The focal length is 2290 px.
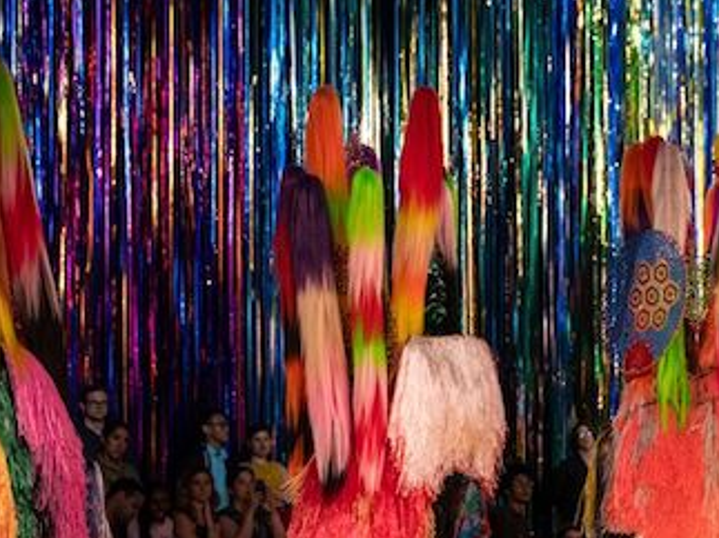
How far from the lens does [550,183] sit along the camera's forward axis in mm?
13474

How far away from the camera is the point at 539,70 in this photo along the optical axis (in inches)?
540

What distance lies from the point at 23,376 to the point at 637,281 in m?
2.42

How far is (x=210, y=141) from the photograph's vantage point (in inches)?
472

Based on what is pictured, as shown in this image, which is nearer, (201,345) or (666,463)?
(666,463)

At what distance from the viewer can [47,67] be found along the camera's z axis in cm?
1146

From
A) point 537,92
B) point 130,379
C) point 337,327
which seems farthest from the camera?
point 537,92

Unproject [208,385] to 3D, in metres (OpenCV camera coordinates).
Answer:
(-0.77, 0.59, 11.62)

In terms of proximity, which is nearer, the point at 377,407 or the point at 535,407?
the point at 377,407

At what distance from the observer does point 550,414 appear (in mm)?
13091

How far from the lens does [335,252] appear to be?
6911 millimetres

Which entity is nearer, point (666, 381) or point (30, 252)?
point (30, 252)

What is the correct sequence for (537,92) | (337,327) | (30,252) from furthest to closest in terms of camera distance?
(537,92)
(337,327)
(30,252)

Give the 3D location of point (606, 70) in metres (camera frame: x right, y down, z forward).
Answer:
(1.52, -1.22, 14.06)

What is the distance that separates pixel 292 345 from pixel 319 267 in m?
0.26

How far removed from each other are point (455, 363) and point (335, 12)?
631 centimetres

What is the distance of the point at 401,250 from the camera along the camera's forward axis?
6.94 m

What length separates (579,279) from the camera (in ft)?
43.9

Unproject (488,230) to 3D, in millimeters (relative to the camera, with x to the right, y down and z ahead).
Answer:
(743, -224, 13168)

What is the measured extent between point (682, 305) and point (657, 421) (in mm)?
368

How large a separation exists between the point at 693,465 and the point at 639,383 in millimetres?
334

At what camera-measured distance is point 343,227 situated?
22.7 ft

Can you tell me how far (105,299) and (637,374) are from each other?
4.76 meters
